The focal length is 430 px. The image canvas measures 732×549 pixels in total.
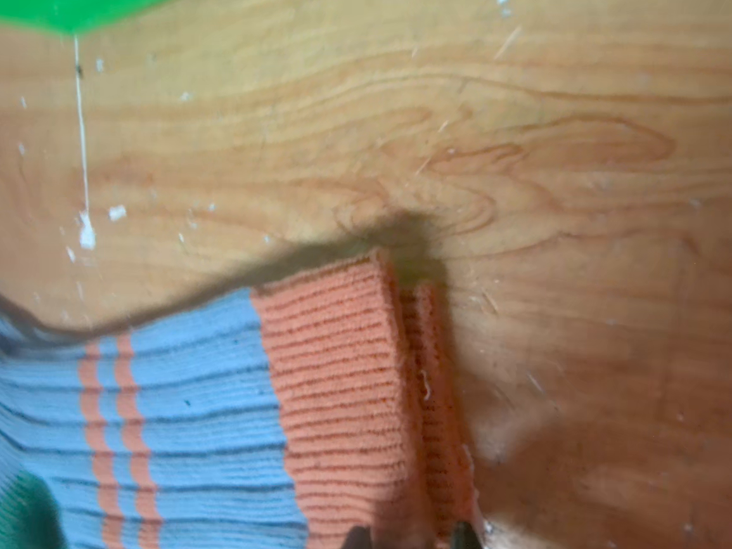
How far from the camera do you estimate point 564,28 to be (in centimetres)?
9.4

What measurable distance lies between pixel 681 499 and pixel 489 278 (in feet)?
0.198

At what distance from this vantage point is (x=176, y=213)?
16.0 centimetres

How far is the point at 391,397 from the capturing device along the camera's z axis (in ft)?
0.336

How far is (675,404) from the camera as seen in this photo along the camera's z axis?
0.268ft

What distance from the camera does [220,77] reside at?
0.488 feet

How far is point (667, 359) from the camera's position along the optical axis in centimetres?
8.2

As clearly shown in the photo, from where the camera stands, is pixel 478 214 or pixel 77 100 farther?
pixel 77 100

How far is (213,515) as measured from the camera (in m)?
0.137

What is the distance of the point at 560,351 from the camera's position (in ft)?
0.307

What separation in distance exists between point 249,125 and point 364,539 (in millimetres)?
116

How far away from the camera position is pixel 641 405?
0.085 m

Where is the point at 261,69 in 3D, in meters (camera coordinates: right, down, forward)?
(-0.031, -0.058, 0.140)

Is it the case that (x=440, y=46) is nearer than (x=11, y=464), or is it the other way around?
(x=440, y=46)

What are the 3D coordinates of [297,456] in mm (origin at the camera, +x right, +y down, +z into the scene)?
(-19, 47, 119)

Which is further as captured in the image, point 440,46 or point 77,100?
point 77,100

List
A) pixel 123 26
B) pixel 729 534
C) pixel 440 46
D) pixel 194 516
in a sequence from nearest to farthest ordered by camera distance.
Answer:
pixel 729 534, pixel 440 46, pixel 194 516, pixel 123 26

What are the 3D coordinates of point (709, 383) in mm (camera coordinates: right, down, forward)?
(70, 21, 79)

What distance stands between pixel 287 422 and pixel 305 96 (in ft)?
0.288

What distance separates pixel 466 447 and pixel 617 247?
0.058 metres

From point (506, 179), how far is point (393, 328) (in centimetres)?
4.3

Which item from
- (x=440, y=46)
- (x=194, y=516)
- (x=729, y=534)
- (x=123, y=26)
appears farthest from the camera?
(x=123, y=26)

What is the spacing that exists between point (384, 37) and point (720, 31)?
7.6cm
